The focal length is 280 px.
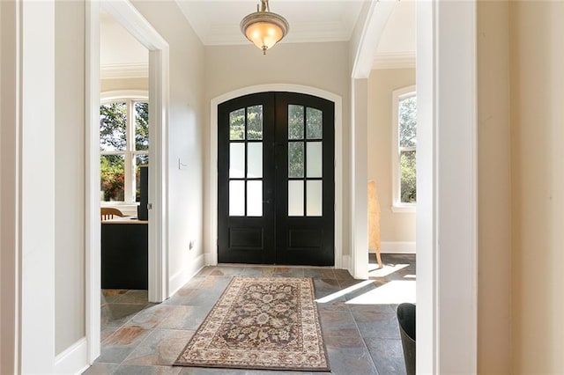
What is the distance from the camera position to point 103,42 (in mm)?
3848

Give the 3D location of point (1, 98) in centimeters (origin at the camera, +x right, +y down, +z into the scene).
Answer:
(-104, -33, 103)

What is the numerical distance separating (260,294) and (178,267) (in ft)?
3.00

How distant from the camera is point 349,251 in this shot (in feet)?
11.8

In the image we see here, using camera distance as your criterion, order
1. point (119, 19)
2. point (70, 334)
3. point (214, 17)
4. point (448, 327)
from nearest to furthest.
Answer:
1. point (448, 327)
2. point (70, 334)
3. point (119, 19)
4. point (214, 17)

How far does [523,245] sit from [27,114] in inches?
67.1

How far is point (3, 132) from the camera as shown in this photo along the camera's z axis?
1.04m

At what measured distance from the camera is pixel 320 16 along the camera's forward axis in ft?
11.2

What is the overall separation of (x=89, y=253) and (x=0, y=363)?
0.66 meters

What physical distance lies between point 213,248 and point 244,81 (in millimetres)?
2306

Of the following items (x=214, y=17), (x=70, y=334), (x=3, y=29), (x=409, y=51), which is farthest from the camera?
(x=409, y=51)

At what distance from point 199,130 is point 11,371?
9.63ft

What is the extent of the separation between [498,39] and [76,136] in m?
1.96

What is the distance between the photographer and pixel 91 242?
1.66 metres

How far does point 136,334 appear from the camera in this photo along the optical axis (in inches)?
77.5

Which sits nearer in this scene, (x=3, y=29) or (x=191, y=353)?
(x=3, y=29)

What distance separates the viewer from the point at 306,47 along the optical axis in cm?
370

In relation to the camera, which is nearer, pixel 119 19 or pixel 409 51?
pixel 119 19

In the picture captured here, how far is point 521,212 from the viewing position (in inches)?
29.8

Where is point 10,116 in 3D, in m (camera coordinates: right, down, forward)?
(-1.01, -0.26, 1.04)

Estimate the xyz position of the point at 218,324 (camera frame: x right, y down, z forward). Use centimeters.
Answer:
(-48, 104, 211)

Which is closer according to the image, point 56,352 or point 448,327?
point 448,327

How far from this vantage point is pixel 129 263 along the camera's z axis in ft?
9.21
